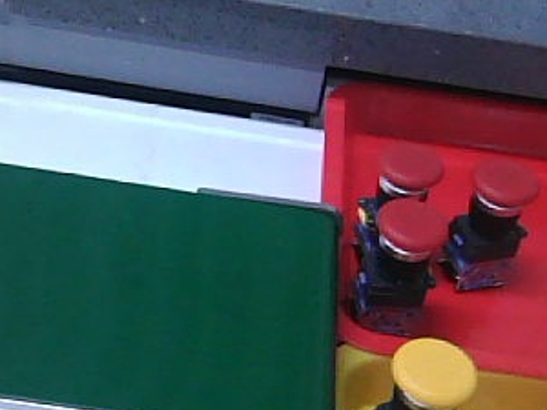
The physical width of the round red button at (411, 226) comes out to 3.7 cm.
